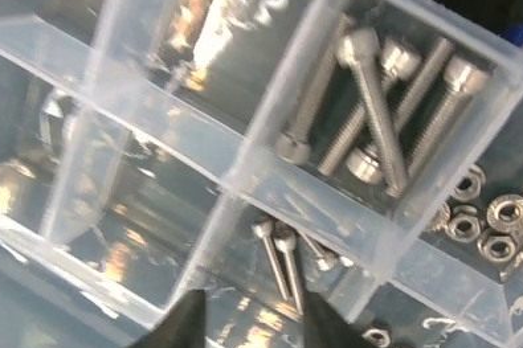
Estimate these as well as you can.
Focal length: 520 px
<question>Is the left half of the image free of the small slim screw at pixel column 464, row 77?
a: yes
b: no</question>
<answer>a</answer>
<question>To slide the tiny silvery screw at pixel column 358, row 49 away from the small slim screw at pixel column 464, row 77, which way should I push it, right or left, from the camera's view?
a: right
b: left</question>
<answer>b</answer>
